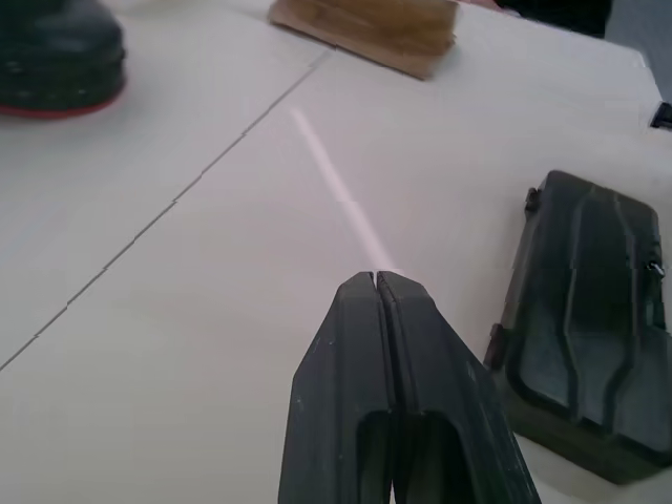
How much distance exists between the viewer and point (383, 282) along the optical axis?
8.4 centimetres

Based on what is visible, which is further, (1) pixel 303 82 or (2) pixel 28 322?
(1) pixel 303 82

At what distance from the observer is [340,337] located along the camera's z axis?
0.07 meters

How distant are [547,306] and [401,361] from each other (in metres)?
0.17

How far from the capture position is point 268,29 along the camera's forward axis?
0.44 m

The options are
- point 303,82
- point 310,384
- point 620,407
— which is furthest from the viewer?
point 303,82

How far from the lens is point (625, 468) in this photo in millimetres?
174

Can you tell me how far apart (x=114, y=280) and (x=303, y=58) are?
0.982 feet

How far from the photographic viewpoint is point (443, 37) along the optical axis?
429mm

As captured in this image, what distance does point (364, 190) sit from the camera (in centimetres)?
28.8

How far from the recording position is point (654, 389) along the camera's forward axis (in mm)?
184

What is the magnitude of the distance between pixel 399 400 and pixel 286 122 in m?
0.30

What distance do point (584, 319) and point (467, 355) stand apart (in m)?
0.17

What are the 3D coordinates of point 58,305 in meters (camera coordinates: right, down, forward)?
(-0.137, 0.026, 0.202)

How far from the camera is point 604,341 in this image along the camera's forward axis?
0.20 m

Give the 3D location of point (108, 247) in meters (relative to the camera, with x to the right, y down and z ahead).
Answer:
(-0.126, -0.003, 0.228)

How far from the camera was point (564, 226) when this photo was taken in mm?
251

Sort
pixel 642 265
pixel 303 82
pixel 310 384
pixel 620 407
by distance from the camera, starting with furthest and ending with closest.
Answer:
1. pixel 303 82
2. pixel 642 265
3. pixel 620 407
4. pixel 310 384

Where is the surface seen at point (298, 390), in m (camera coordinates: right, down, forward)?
(-0.006, 0.021, 0.064)

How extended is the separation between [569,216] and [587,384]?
11.7 centimetres

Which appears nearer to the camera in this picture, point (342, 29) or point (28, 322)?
point (28, 322)

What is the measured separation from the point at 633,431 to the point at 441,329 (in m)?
0.16
